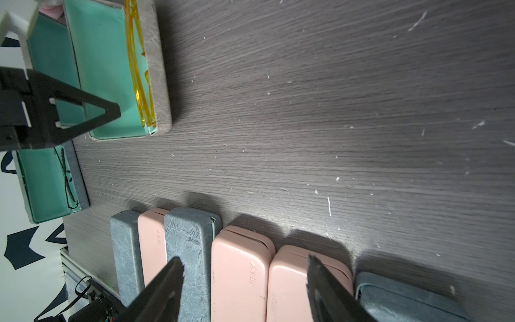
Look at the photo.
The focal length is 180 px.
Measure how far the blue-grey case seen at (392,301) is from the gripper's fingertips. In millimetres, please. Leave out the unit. 117
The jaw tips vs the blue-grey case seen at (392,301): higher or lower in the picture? higher
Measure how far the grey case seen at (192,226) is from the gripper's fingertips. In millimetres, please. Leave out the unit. 135
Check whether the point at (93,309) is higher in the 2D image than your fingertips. no
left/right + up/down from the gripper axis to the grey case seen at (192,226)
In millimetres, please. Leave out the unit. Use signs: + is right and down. [-69, 68]
